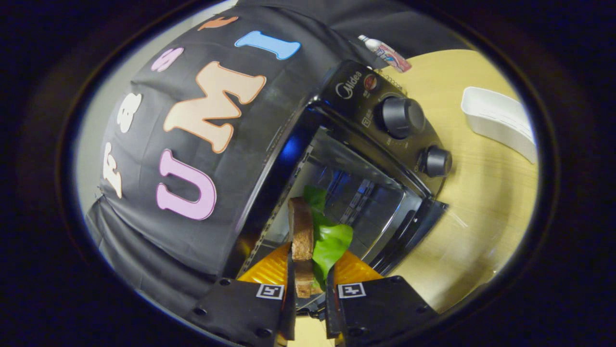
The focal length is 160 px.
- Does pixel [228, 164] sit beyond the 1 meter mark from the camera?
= no
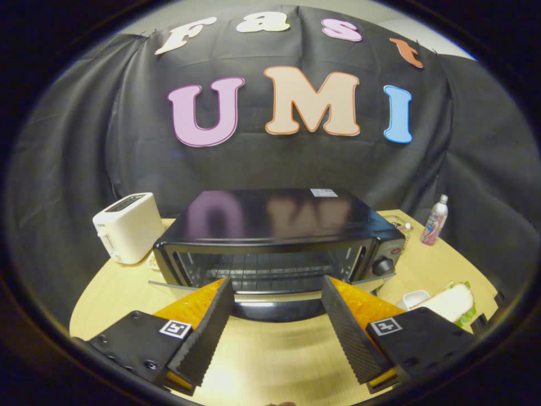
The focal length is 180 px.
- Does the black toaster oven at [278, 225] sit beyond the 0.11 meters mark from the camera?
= yes
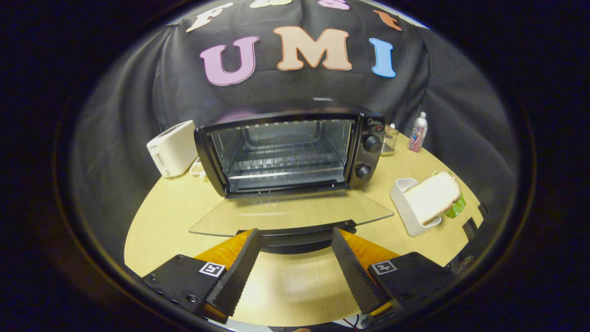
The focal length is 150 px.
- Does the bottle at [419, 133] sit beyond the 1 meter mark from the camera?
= no
